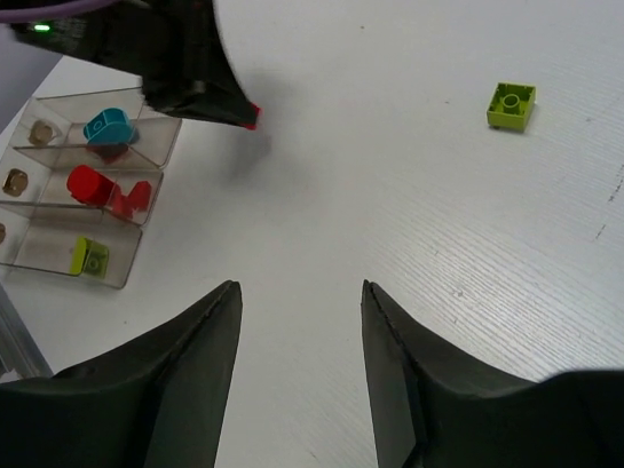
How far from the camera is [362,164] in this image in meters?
0.447

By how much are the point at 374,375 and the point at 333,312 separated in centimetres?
28.9

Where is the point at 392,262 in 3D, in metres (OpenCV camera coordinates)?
(0.071, 0.025, 0.397)

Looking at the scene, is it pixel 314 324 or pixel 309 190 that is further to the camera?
pixel 309 190

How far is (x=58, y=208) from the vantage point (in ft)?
2.025

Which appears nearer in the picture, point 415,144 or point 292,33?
point 415,144

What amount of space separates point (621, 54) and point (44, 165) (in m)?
0.711

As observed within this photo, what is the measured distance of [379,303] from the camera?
0.403 ft

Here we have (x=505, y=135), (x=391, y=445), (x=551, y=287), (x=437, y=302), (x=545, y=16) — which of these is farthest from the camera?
(x=545, y=16)

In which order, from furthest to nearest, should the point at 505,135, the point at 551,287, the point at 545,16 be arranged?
the point at 545,16
the point at 505,135
the point at 551,287

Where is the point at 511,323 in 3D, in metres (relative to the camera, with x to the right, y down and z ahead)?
(0.153, 0.069, 0.340)

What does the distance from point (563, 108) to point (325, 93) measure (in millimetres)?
239

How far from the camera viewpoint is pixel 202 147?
55.1cm

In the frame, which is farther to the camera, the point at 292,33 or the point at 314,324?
the point at 292,33

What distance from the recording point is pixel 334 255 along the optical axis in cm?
42.2

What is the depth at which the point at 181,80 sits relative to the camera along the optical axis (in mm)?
369

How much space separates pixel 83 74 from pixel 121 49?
0.451 m

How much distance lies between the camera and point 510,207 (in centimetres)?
37.2

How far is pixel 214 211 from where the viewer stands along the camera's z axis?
0.504 meters

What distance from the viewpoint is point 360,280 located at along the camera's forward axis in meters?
0.403

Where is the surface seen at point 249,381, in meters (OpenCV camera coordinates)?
(-0.058, 0.136, 0.411)

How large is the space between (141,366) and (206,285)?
401 mm

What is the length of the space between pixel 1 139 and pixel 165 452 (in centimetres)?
87.2
